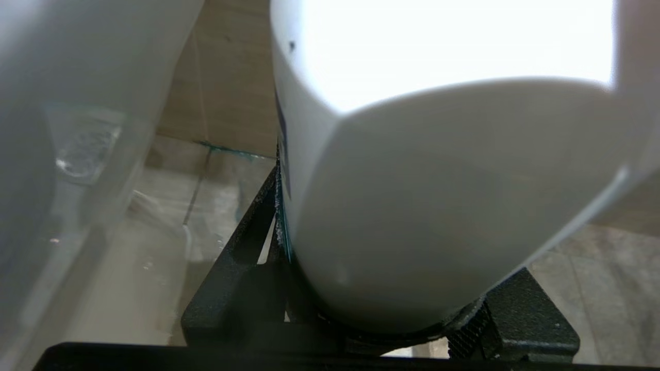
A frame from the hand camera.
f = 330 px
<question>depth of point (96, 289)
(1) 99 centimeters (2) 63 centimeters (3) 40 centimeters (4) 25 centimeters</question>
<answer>(3) 40 centimeters</answer>
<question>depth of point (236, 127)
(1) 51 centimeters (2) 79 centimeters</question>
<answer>(1) 51 centimeters</answer>
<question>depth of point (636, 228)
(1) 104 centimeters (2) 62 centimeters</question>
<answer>(2) 62 centimeters</answer>
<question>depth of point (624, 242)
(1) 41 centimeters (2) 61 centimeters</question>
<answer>(2) 61 centimeters</answer>
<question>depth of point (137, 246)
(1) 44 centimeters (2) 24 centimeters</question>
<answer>(1) 44 centimeters</answer>
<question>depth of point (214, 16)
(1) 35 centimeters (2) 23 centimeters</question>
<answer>(1) 35 centimeters</answer>
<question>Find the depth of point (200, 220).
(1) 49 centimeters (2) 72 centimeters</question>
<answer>(1) 49 centimeters</answer>
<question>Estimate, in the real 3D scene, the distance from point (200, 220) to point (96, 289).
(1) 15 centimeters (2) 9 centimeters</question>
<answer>(1) 15 centimeters</answer>
